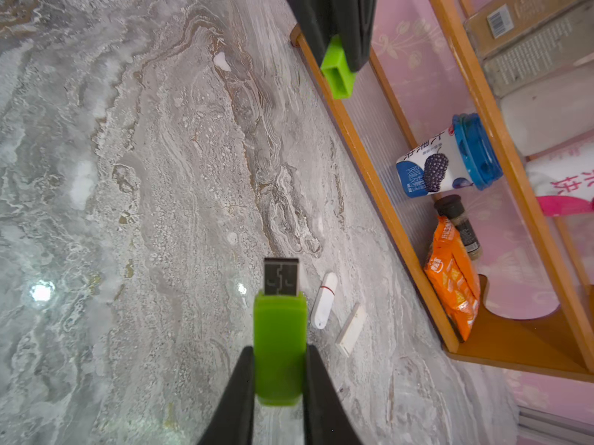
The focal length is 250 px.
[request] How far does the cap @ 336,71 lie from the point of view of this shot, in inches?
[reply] 4 inches.
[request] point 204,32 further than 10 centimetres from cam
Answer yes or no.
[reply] Yes.
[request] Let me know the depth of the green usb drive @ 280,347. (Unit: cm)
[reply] 9 centimetres.
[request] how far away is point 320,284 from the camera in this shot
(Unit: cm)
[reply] 28 centimetres.
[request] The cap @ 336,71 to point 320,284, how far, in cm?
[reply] 21 centimetres.
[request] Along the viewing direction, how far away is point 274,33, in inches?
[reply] 13 inches.
